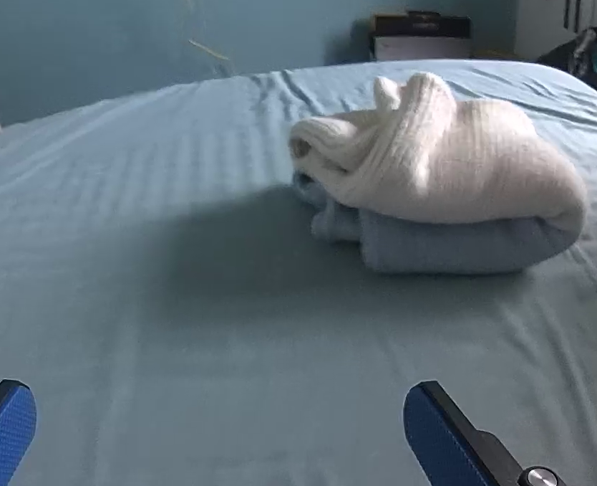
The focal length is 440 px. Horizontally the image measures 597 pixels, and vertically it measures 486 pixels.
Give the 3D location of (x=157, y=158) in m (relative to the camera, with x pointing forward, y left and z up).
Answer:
(0.638, 0.210, 0.130)

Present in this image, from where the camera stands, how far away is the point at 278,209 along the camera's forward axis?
525 mm

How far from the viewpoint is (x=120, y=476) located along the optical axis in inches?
10.96

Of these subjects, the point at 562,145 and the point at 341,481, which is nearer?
the point at 341,481

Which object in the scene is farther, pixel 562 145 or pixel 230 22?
pixel 230 22

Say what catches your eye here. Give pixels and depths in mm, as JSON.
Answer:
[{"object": "blue bed sheet", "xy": [143, 330], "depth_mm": 388}, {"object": "folded light blue garment", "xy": [444, 243], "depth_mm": 405}, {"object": "folded white knit garment", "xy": [451, 157], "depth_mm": 361}]

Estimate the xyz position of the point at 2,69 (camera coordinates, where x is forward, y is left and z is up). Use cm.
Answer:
(143.6, 119.3, 74.7)

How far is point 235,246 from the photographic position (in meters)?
0.478

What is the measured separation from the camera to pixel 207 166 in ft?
2.002

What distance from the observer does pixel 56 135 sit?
2.425ft

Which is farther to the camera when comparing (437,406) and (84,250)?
(84,250)

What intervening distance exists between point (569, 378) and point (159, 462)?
1.163 ft

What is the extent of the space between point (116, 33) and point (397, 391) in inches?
65.33

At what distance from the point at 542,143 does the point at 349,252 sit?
0.757 ft

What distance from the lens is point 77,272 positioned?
1.477 feet

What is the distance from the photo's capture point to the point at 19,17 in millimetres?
1331

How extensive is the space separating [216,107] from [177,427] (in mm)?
600

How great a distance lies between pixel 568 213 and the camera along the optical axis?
0.364m
